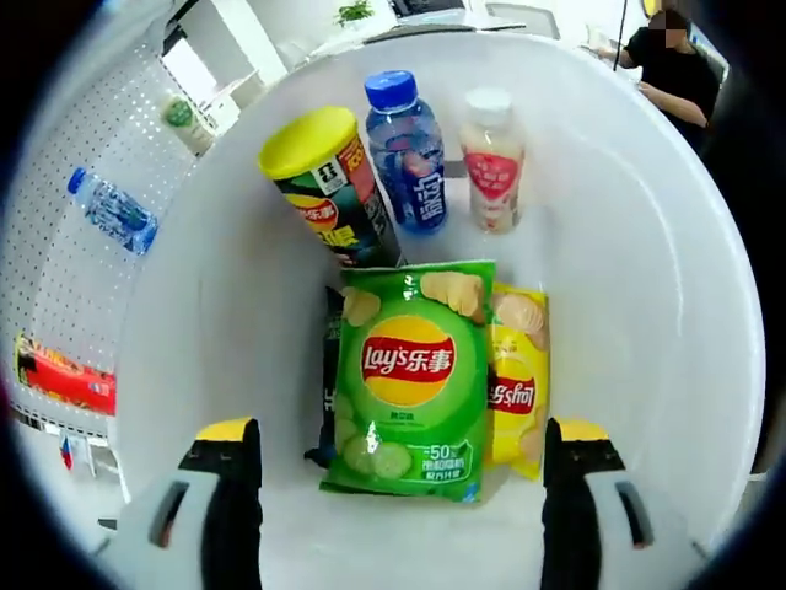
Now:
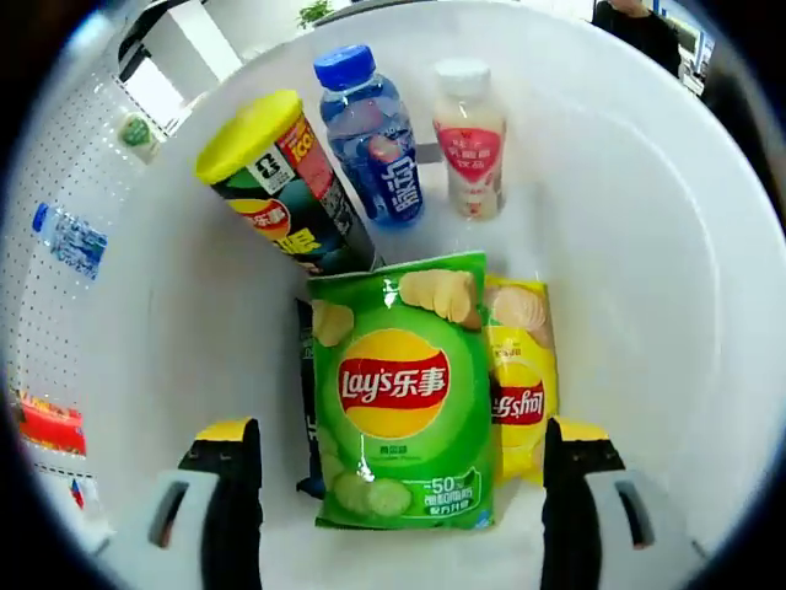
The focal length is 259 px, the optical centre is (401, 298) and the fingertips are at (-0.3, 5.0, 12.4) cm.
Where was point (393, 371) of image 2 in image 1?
[409, 349]
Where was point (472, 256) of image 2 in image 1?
[484, 264]
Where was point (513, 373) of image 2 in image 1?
[510, 366]
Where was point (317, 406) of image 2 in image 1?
[338, 377]
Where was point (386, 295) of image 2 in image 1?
[406, 289]
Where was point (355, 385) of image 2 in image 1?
[376, 358]
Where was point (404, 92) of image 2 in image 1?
[439, 113]
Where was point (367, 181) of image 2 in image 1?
[400, 190]
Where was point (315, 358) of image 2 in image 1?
[341, 336]
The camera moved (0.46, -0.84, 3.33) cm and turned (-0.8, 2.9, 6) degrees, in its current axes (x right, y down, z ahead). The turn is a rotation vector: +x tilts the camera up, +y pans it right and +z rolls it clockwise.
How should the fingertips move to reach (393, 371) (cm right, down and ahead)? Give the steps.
In image 1: (409, 349)
Lens distortion: small
Without the rotation = (409, 349) rotated by (0.8, -2.9, -6) degrees = (401, 345)
Parallax in y = 345 - 371 = -26 px
Pixels from centre = 345 - 298 = 47 px
Depth = (focal length · move down - pixels from centre · move ahead) / parallax = (259 · (-0.84) - 47 · 3.33) / (-26) = (-217.56 - 156.51) / (-26) = -374.07 / (-26) = 14.4 cm
Right of the camera = (x - centre x) · depth / focal length = (393 - 401) · 14.4 / 259 = -0.4 cm
Down from the camera = (y - centre y) · depth / focal length = (371 - 298) · 14.4 / 259 = 4.1 cm
Offset = (right, down, depth) - fingertips = (-0.4, 4.1, 14.4) - (-0.3, 5.0, 12.4) = (-0.1, -0.9, 2.0) cm
Between the fingers? no
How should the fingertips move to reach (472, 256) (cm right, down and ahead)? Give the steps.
In image 1: (484, 264)
Lens distortion: small
Without the rotation = (484, 264) rotated by (0.8, -2.9, -6) degrees = (466, 253)
Parallax in x = 466 - 472 = -6 px, too small to triangulate
Depth ≈ 17.7 cm
Right of the camera ≈ 5.0 cm
Down from the camera ≈ -3.0 cm
Offset = (right, down, depth) - fingertips = (5.0, -3.0, 17.7) - (-0.3, 5.0, 12.4) = (5.3, -8.0, 5.3) cm
Between the fingers? no
